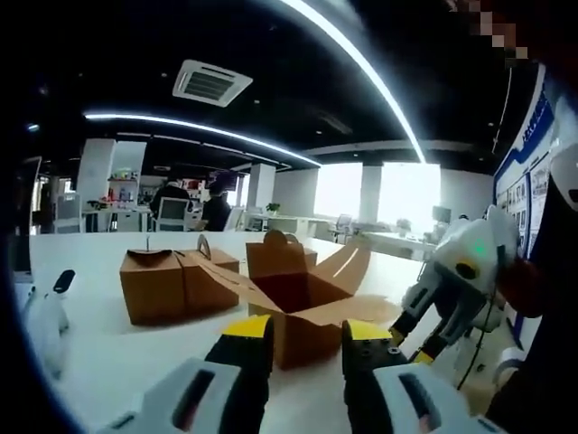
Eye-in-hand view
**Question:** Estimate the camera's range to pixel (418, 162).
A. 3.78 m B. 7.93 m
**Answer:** A.

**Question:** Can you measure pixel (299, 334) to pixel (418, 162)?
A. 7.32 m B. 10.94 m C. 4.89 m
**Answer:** C.

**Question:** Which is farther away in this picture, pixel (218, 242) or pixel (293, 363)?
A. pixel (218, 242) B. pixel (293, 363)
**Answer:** A.

